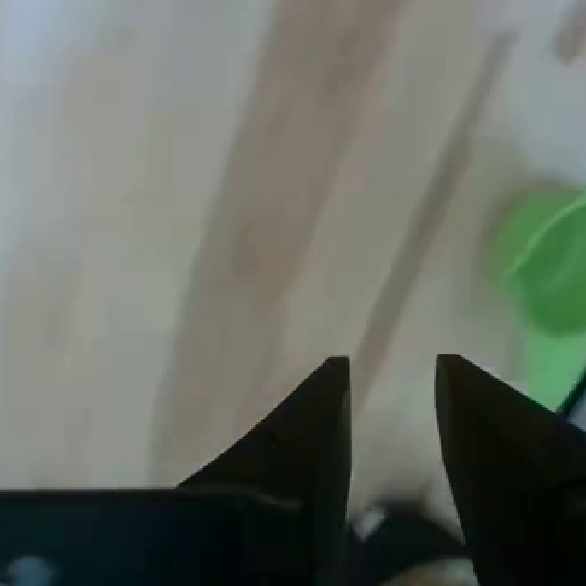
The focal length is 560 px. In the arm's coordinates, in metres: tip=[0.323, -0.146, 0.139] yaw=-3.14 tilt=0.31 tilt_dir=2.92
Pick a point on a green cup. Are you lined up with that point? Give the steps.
Green cup: at (574, 263)
Where the gripper would land: (266, 198)
Offset right in the picture ≈ 0.158 m
Offset up in the picture ≈ -0.045 m
Picture right, in the arm's axes = (cos(yaw), sin(yaw)) = (cos(-3.14), sin(-3.14)) = (-1.000, -0.002)
Picture up, in the arm's axes = (-sin(yaw), cos(yaw)) = (0.002, -1.000)
Move = offset right × picture right + offset up × picture up = 0.158 × (-1.000, -0.002) + (-0.045) × (0.002, -1.000) = (-0.158, 0.045) m
Goal = tip + move = (0.323, -0.146) + (-0.158, 0.045) = (0.165, -0.101) m
Length of the move = √((-0.158)² + 0.045²) = 0.164 m
Lined up (within 0.02 m)? 0.164 ≥ 0.02, so no
